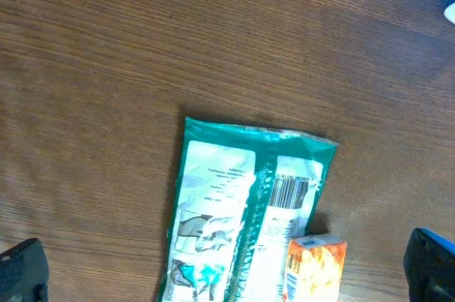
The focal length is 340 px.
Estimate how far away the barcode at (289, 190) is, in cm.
31.9
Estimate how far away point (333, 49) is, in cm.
30.6
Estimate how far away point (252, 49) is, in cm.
29.7
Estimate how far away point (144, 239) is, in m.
0.315
